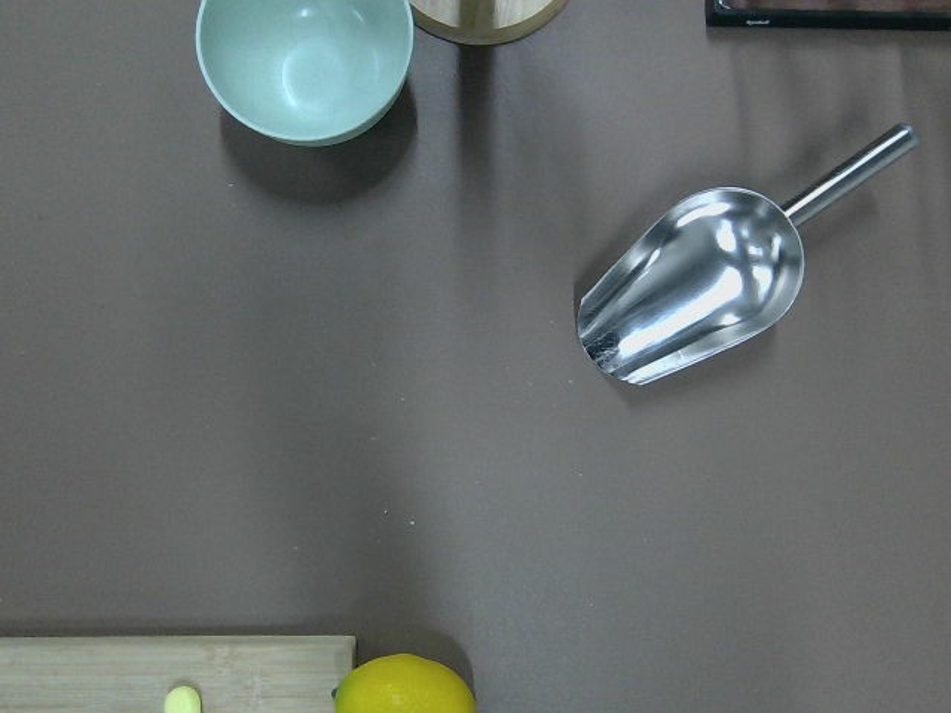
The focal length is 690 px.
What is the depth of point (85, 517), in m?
0.46
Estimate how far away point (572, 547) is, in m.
0.46
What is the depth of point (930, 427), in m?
0.47
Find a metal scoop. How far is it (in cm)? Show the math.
Location: (711, 275)
Endpoints: (723, 188), (786, 313)
Apparent span = √((786 - 723)² + (313 - 188)²) = 140 px
Real span ≈ 8.9 cm
Distance = focal length · real span / apparent span = 690 · 8.9 / 140 = 43.9 cm
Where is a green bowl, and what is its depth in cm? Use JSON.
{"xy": [308, 73], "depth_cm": 47.2}
